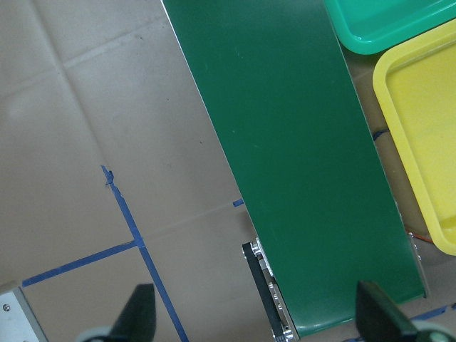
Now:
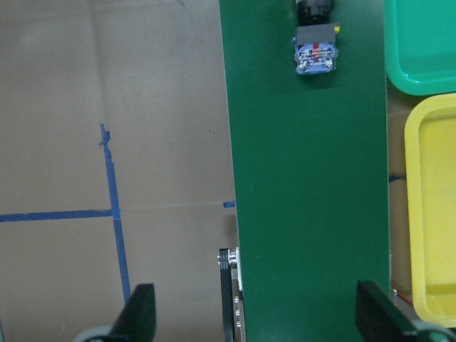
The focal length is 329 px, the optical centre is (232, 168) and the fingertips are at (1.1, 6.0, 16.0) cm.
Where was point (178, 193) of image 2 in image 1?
[190, 207]
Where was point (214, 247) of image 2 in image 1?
[236, 245]
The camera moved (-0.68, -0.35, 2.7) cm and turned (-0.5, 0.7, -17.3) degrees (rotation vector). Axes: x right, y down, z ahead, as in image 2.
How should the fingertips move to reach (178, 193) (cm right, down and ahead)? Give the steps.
Match in image 1: (190, 207)
Lens distortion: small
Corrected for the turn = (190, 207) rotated by (0.5, -0.7, 17.3) degrees = (177, 189)
Parallax in y = 189 - 193 = -4 px, too small to triangulate
Estimated depth: about 40.8 cm
Right of the camera = (x - centre x) * depth / focal length = (178 - 232) * 40.8 / 329 = -6.7 cm
Down from the camera = (y - centre y) * depth / focal length = (193 - 168) * 40.8 / 329 = 3.1 cm
From the fingertips = (right, down, depth) - fingertips = (-6.7, 3.1, 40.8) - (1.1, 6.0, 16.0) = (-7.8, -2.9, 24.8) cm
Would closing now pinch that exact spot? no
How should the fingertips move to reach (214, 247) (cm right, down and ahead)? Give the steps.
Match in image 1: (236, 245)
Lens distortion: small
Corrected for the turn = (236, 245) rotated by (0.5, -0.7, 17.3) degrees = (209, 239)
Parallax in y = 239 - 247 = -8 px, too small to triangulate
Estimated depth: about 41.4 cm
Right of the camera = (x - centre x) * depth / focal length = (214 - 232) * 41.4 / 329 = -2.3 cm
Down from the camera = (y - centre y) * depth / focal length = (247 - 168) * 41.4 / 329 = 9.9 cm
From the fingertips = (right, down, depth) - fingertips = (-2.3, 9.9, 41.4) - (1.1, 6.0, 16.0) = (-3.4, 3.9, 25.4) cm
Would closing now pinch that exact spot? no
